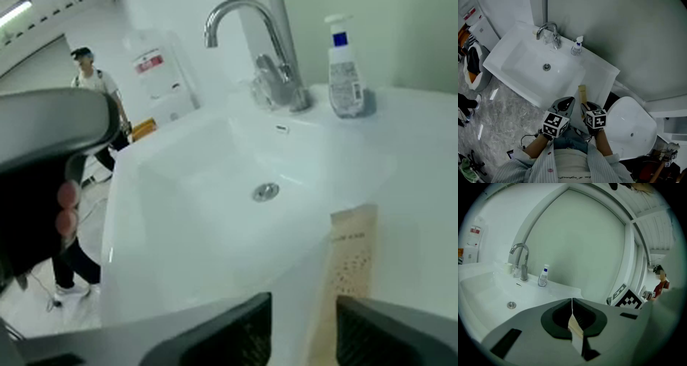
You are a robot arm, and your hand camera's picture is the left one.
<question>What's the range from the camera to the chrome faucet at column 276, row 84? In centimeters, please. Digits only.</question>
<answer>41.3</answer>
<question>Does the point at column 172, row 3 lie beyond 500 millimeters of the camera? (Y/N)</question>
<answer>Y</answer>
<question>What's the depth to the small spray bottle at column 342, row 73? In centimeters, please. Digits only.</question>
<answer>29.0</answer>
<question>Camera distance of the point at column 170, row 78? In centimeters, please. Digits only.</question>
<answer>150.7</answer>
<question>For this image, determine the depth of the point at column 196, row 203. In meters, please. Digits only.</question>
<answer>0.595</answer>
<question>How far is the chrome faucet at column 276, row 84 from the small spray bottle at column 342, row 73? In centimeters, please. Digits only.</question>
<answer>14.7</answer>
